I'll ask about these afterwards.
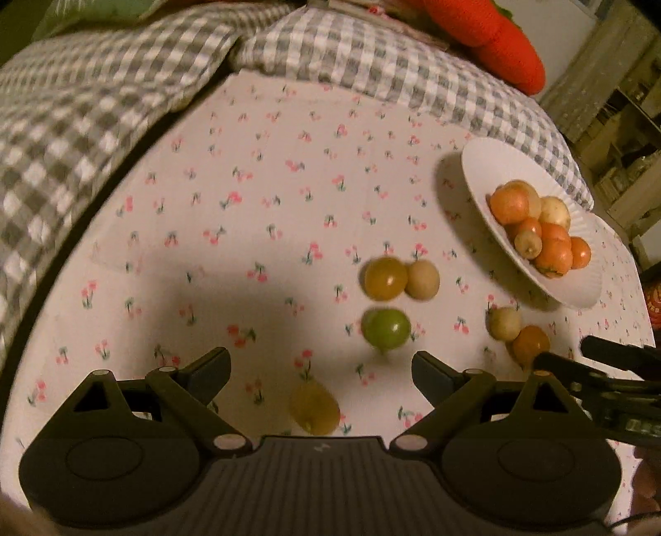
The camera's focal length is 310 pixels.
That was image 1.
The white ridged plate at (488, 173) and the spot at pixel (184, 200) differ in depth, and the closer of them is the spot at pixel (184, 200).
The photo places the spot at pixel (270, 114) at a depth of 11.2 inches.
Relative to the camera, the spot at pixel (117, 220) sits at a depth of 7.7 inches.
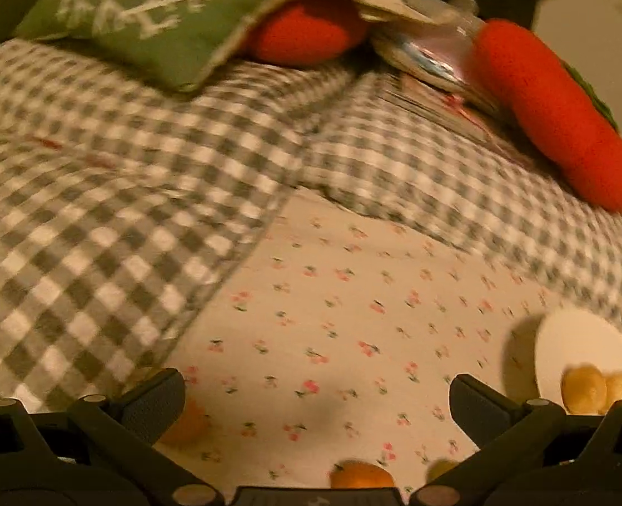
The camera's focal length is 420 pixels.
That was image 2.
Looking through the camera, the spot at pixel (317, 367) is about 12.3 inches away.
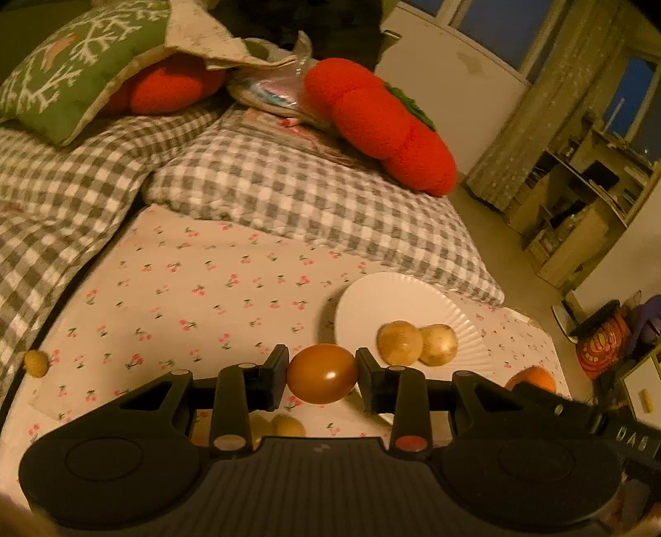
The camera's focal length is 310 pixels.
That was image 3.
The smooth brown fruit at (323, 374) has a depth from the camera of 5.1 inches.
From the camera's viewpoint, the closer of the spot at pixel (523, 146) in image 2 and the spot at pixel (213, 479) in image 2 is the spot at pixel (213, 479) in image 2.
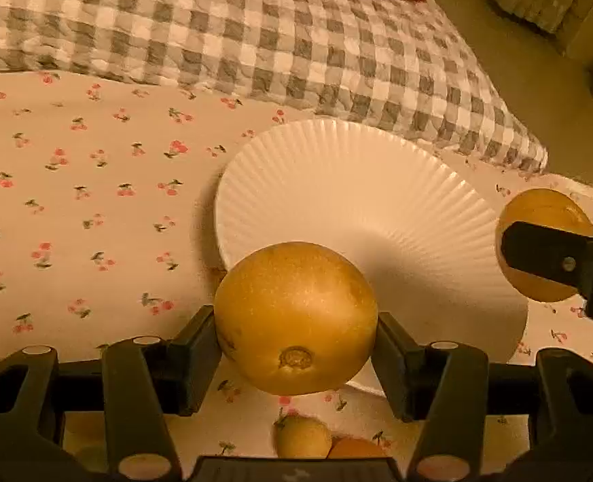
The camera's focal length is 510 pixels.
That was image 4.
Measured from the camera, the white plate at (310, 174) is 13.7 inches away.
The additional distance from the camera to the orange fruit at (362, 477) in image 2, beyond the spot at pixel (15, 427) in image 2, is 6.5 inches.
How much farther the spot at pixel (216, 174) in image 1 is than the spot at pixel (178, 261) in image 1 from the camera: 1.6 inches.
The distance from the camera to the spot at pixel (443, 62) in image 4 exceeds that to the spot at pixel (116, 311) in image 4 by 7.6 inches.
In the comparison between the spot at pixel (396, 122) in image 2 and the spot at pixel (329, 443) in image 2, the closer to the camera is the spot at pixel (329, 443) in image 2.
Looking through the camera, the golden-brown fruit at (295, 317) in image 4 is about 5.2 inches away.
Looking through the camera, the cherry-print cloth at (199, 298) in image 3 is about 12.3 inches away.
